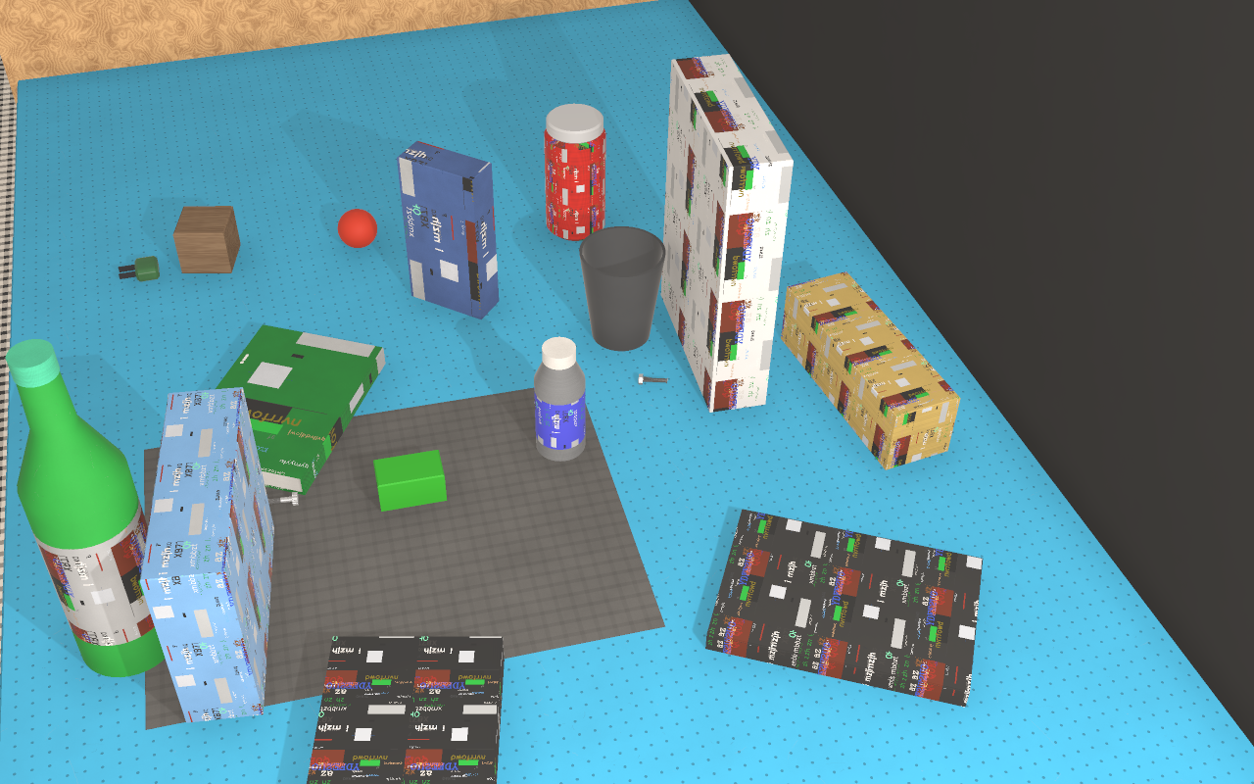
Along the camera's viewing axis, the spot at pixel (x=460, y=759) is 1.0 m out.
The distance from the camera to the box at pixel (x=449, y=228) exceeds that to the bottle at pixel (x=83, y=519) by 0.4 m.
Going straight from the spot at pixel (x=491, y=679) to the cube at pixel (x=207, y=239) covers 0.6 m.
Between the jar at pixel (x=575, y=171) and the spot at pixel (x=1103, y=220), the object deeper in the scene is the jar at pixel (x=575, y=171).
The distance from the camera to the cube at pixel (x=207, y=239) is 1.4 m.
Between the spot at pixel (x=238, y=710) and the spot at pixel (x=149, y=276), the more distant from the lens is the spot at pixel (x=149, y=276).
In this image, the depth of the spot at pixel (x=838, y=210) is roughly 1.6 m.
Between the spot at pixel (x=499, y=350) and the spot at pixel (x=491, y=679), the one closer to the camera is the spot at pixel (x=491, y=679).
